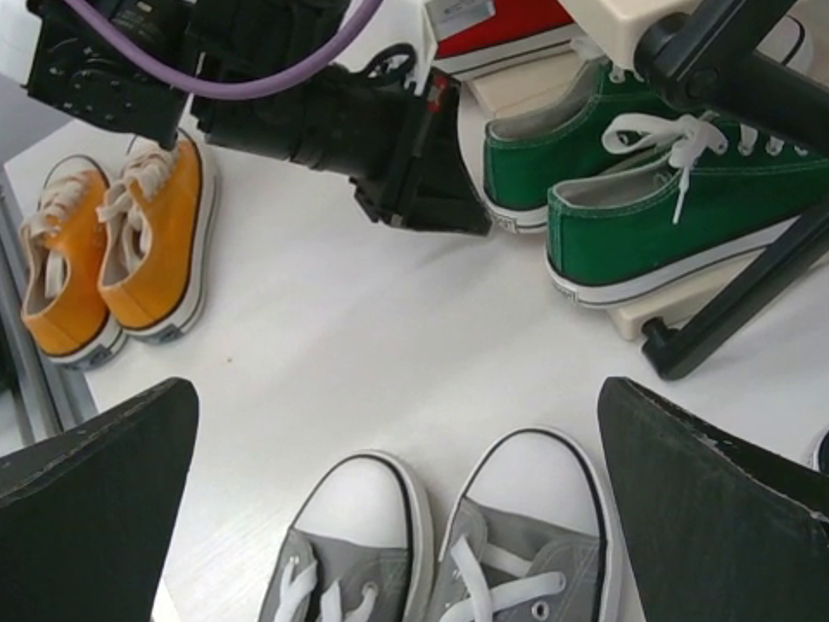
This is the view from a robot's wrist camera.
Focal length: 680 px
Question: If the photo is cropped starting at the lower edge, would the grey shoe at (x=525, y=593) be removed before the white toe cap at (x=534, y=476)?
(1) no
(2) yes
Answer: 2

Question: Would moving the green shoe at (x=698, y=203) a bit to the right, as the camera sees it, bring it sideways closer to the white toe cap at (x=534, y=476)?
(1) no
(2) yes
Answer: 1

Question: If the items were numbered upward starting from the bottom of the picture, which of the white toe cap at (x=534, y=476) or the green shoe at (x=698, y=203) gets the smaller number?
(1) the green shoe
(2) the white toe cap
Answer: 2

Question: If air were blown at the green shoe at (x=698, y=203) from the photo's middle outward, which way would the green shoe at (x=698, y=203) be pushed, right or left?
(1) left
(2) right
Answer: 2

